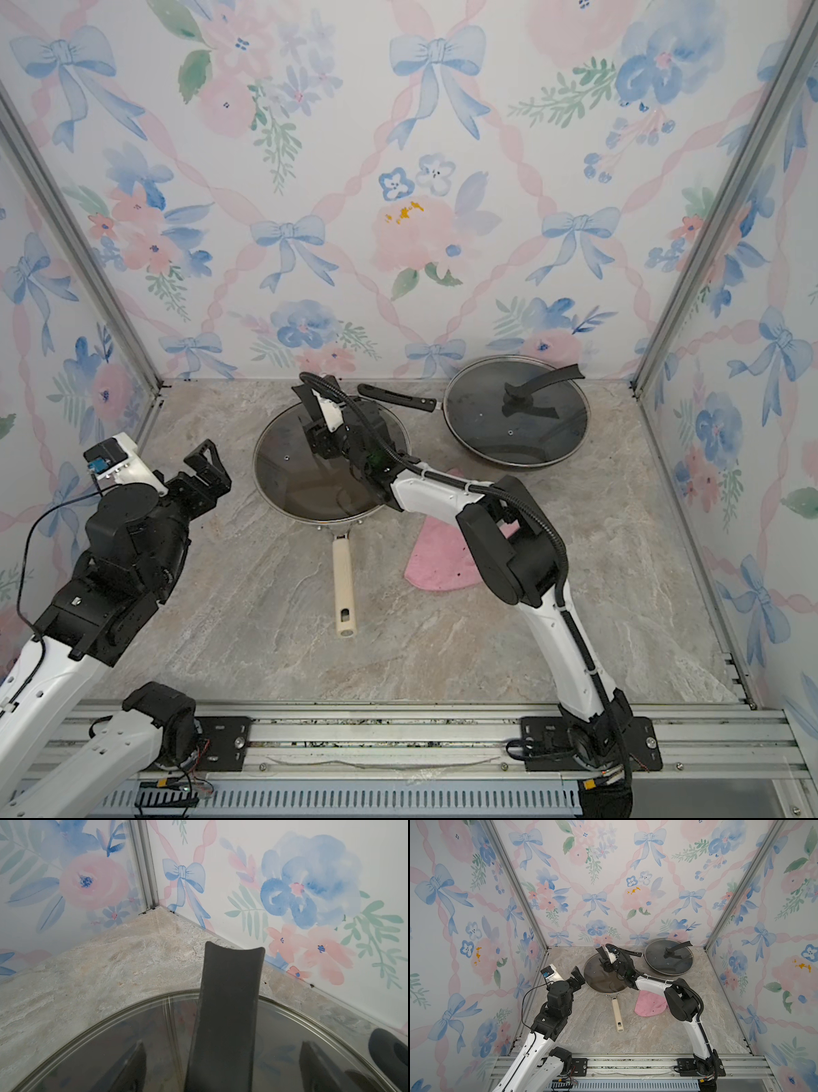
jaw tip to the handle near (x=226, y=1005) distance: 2.6 cm.
